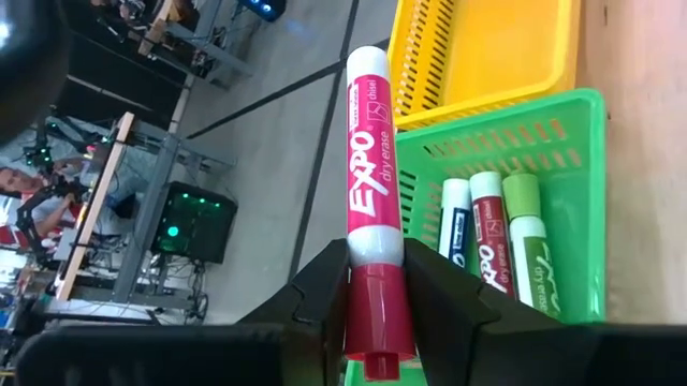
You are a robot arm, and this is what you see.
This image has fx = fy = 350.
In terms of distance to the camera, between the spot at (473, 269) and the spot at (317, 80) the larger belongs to the spot at (317, 80).
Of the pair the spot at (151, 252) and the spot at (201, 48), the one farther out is the spot at (201, 48).
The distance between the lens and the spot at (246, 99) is 3.19 metres.
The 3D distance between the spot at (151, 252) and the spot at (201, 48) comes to 1.82 metres.
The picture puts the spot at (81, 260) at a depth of 2.07 metres.
